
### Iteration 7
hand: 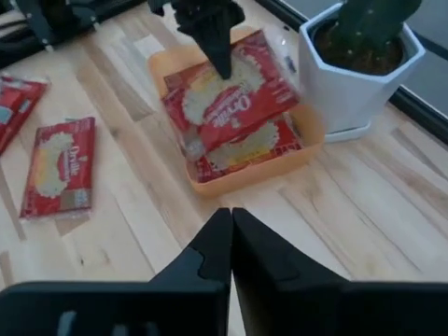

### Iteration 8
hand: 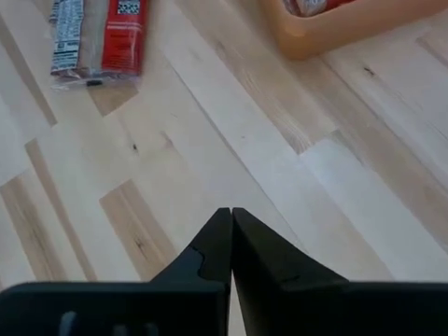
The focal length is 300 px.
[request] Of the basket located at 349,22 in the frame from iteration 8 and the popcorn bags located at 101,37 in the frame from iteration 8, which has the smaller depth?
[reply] the basket
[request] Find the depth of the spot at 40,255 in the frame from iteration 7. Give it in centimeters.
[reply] 39.9 centimetres

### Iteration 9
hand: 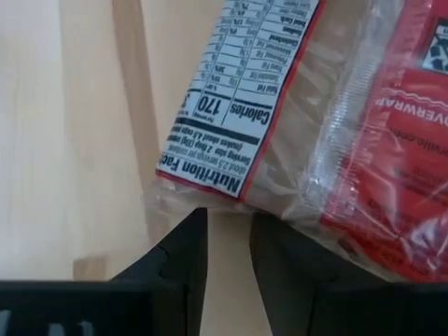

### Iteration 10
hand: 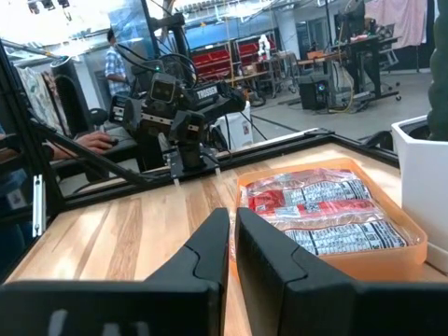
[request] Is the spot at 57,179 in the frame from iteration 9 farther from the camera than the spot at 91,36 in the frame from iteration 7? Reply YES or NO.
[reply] NO
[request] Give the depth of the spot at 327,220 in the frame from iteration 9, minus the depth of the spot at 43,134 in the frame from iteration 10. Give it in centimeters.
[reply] -61.9 centimetres
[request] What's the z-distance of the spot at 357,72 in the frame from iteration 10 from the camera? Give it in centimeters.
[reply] 456.4 centimetres
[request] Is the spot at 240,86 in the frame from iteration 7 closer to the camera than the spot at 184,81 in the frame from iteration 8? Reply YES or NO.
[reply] NO
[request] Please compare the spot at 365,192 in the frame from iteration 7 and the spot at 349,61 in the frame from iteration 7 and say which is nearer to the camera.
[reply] the spot at 349,61 in the frame from iteration 7
